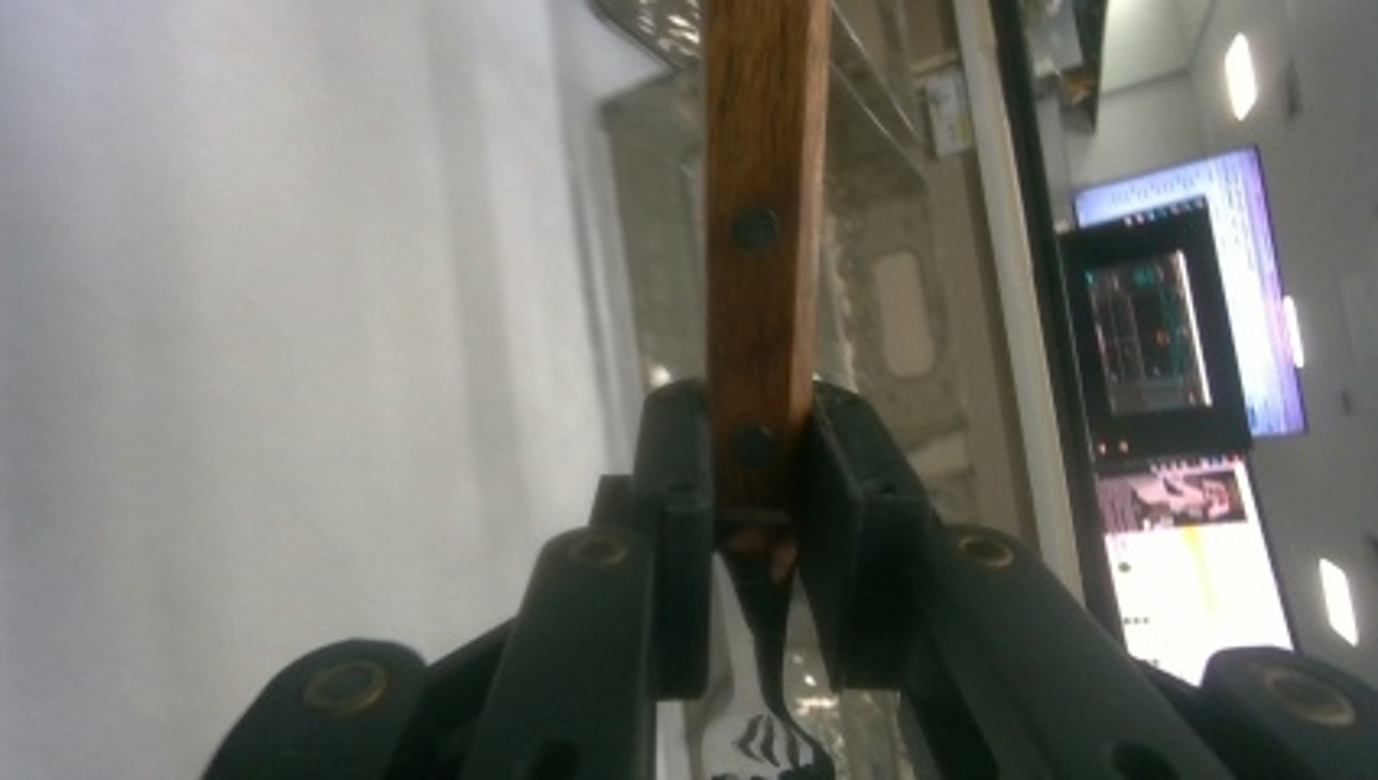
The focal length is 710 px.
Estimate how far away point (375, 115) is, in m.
0.17
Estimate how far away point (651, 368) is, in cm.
25.8
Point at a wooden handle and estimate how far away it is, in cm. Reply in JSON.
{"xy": [762, 34], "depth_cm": 7.7}
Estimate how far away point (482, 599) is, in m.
0.18
